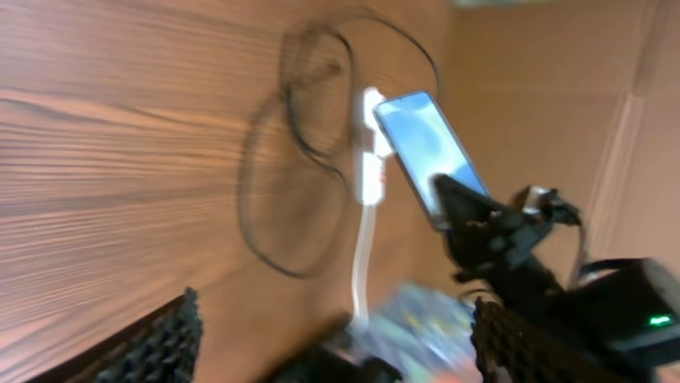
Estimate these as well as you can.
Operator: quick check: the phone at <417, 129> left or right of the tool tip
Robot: Easy: right.
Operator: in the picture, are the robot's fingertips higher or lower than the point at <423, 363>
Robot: In the picture, the robot's fingertips appear higher than the point at <423, 363>.
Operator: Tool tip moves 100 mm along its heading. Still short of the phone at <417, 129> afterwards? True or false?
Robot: True
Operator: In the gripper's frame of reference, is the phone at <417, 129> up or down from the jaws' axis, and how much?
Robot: Shift 33 mm down.
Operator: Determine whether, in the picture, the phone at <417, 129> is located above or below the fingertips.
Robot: In the picture, the phone at <417, 129> is above the fingertips.
